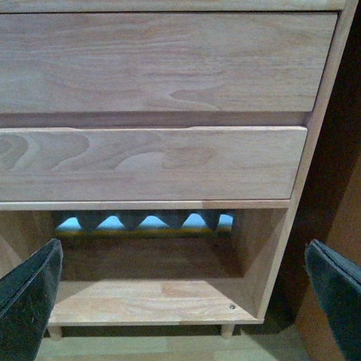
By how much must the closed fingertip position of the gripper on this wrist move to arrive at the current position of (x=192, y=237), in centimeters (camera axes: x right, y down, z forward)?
(3.8, 16.6, 90.4)

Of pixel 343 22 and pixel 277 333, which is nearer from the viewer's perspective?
pixel 343 22

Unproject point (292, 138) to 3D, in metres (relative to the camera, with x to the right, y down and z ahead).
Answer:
(0.175, -0.067, 0.483)

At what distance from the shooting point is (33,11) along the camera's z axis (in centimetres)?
35.9

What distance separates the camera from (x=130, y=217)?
3.193 feet

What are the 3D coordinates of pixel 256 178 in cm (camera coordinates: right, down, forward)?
(12.8, -0.3, 51.9)

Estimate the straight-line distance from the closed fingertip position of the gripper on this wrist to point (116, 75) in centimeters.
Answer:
36.4

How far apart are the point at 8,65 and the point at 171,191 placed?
1.010 ft

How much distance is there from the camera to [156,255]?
0.92m

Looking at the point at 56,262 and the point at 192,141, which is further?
the point at 192,141

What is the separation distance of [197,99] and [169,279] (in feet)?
1.83

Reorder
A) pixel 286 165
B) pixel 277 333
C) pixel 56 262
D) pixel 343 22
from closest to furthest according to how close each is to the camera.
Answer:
pixel 56 262
pixel 343 22
pixel 286 165
pixel 277 333

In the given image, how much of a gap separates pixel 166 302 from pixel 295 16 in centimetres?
66.4

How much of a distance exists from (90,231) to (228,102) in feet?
2.43

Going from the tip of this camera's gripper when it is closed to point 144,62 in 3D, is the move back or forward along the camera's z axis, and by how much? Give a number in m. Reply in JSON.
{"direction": "forward", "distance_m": 0.304}

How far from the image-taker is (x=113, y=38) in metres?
0.39

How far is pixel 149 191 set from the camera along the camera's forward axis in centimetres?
51.6

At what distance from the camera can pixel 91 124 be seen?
45.3 cm

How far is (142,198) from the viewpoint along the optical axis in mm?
523

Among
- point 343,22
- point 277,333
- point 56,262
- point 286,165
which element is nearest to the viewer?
point 56,262

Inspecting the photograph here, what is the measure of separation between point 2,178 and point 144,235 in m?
0.58

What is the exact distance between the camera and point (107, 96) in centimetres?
42.6

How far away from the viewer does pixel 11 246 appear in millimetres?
640

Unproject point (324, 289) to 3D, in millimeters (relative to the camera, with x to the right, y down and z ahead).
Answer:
(44, 34, 94)

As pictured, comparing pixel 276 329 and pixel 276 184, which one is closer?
pixel 276 184

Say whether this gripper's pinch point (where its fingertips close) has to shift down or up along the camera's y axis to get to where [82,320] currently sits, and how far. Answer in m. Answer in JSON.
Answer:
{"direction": "down", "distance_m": 0.320}

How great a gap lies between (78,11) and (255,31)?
0.750ft
